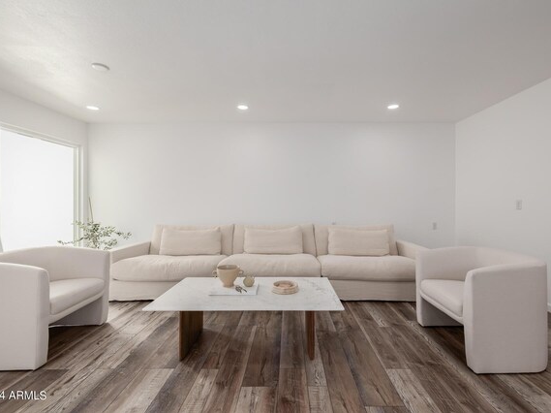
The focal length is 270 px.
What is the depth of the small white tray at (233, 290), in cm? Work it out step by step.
Edges: (209, 291), (258, 289)
Real span ≈ 37.7 cm
Span in pixels = sqrt((258 - 209)^2 + (291 - 289)^2) = 49 px
Depth = focal length * real span / span in pixels = 270 * 37.7 / 49 = 207.7 cm
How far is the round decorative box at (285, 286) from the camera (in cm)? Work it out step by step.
Edges: (272, 287), (298, 287)
Real span ≈ 20.3 cm
Span in pixels = 298 - 272 = 26 px
Depth = focal length * real span / span in pixels = 270 * 20.3 / 26 = 210.8 cm
